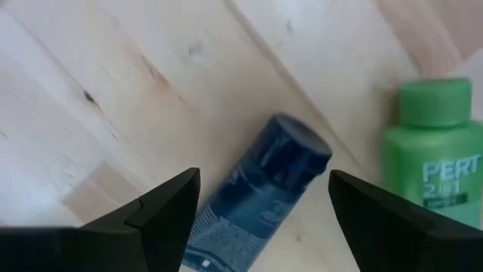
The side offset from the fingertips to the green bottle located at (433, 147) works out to 61 mm right.
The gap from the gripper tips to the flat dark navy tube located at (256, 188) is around 10 mm.
